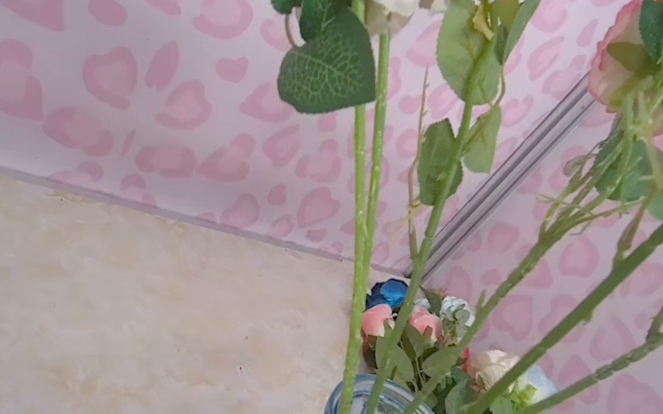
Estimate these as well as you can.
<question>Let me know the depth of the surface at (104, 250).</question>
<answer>about 21.3 in</answer>
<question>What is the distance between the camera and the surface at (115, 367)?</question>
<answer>about 17.5 in</answer>
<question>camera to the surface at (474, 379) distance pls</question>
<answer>about 28.4 in</answer>
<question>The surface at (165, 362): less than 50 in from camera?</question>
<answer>yes</answer>
